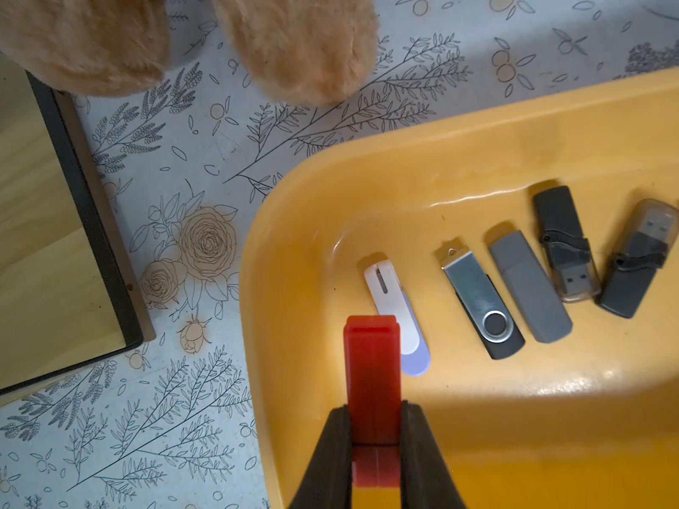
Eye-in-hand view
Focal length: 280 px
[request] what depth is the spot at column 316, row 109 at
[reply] approximately 168 millimeters
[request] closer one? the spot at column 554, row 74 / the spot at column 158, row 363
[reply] the spot at column 554, row 74
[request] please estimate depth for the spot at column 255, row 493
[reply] approximately 185 millimeters
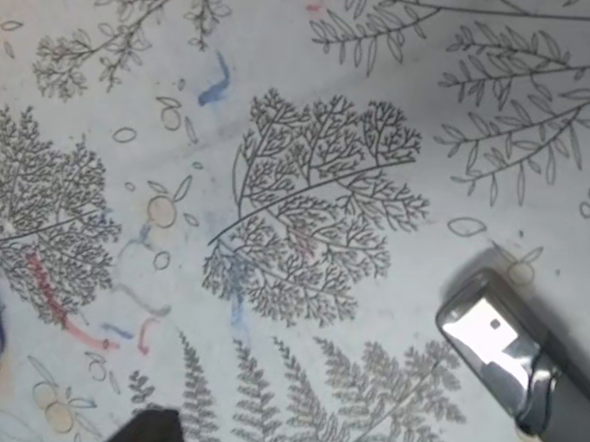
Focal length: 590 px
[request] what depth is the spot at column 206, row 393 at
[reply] approximately 196 millimeters
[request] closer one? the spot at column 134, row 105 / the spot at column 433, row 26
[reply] the spot at column 433, row 26
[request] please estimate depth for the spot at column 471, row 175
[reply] approximately 136 millimeters
